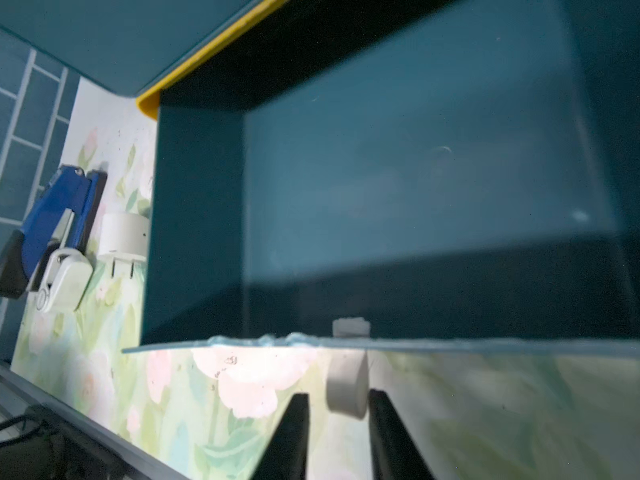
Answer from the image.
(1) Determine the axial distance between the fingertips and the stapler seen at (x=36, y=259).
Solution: about 0.190 meters
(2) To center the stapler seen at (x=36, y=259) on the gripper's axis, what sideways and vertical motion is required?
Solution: 0.321 meters to the left, then 0.052 meters down
